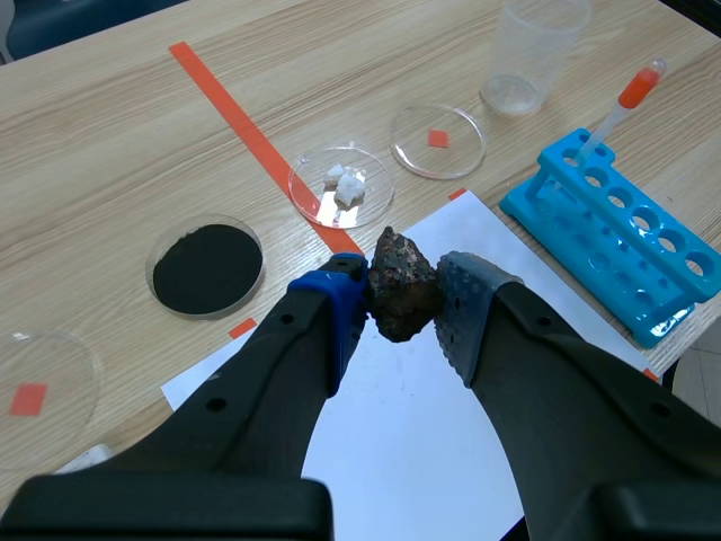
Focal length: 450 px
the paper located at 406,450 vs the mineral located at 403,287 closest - The mineral.
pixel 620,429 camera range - 7.2 cm.
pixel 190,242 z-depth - 35.5 cm.
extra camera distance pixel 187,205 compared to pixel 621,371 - 29.3 cm.
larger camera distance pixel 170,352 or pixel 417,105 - Pixel 417,105.
